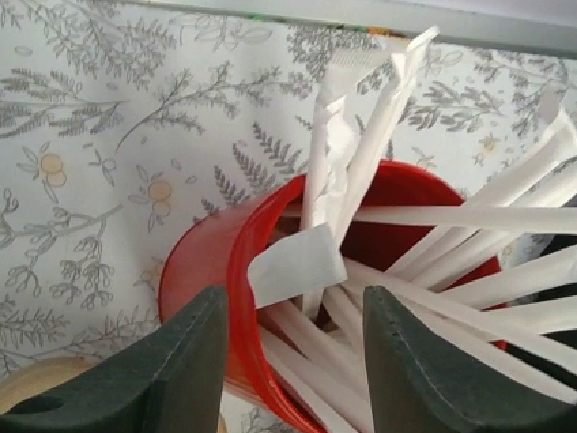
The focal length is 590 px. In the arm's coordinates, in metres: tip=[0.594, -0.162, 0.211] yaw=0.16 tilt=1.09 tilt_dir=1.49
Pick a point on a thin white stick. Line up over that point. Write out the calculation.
Thin white stick: pixel (353, 407)
Where the gripper would land: (289, 291)
Gap right in the image ≈ 0.037 m
Gap up in the image ≈ -0.036 m
Image right, in the arm's axes = (cos(yaw), sin(yaw)) = (cos(0.16), sin(0.16)) = (0.987, 0.159)
Image up, in the arm's axes = (-sin(yaw), cos(yaw)) = (-0.159, 0.987)
Move = gap right × image right + gap up × image up = 0.037 × (0.987, 0.159) + (-0.036) × (-0.159, 0.987) = (0.042, -0.030) m
New position = tip + move = (0.594, -0.162) + (0.042, -0.030) = (0.636, -0.192) m
Distance to move = √(0.042² + (-0.030)²) = 0.052 m
Lined up before moving (within 0.02 m)? 0.052 ≥ 0.02, so no
